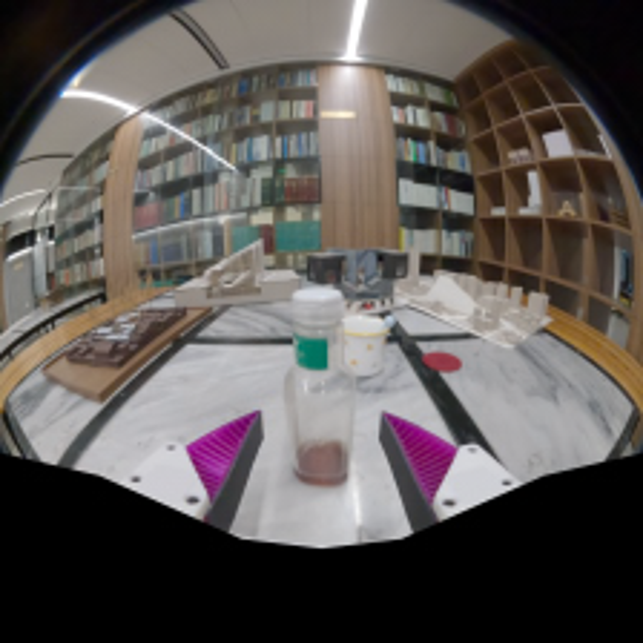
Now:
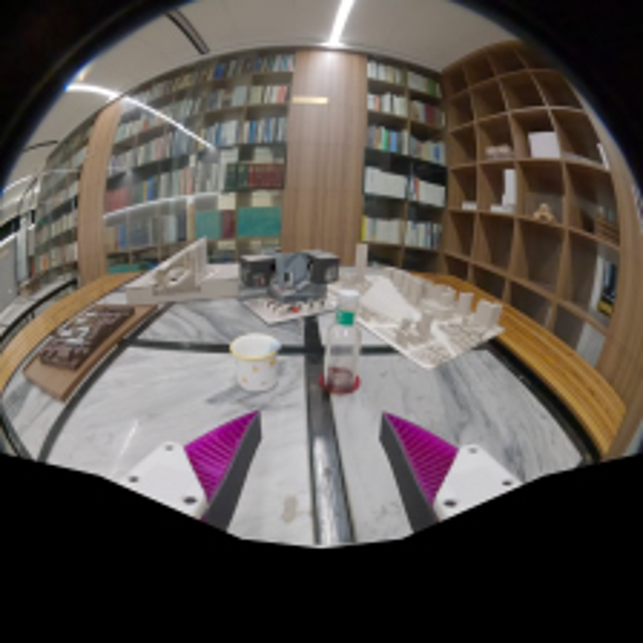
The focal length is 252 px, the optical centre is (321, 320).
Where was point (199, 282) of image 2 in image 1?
[259, 284]
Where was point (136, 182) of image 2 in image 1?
[164, 198]
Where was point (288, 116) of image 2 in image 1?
[318, 130]
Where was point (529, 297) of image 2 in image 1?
[561, 295]
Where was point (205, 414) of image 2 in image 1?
[313, 403]
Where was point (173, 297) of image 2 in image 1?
[229, 300]
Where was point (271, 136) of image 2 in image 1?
[303, 150]
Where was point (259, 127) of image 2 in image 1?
[291, 142]
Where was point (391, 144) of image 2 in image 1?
[420, 155]
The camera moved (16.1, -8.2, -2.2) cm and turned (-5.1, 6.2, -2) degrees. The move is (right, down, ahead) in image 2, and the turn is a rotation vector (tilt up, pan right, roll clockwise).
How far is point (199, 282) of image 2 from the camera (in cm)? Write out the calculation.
In image 1: (259, 284)
Lens distortion: too large to triangulate
Estimated depth ≈ 94.7 cm
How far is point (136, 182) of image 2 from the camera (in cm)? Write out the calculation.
In image 1: (164, 198)
Lens distortion: too large to triangulate
Estimated depth ≈ 186.7 cm
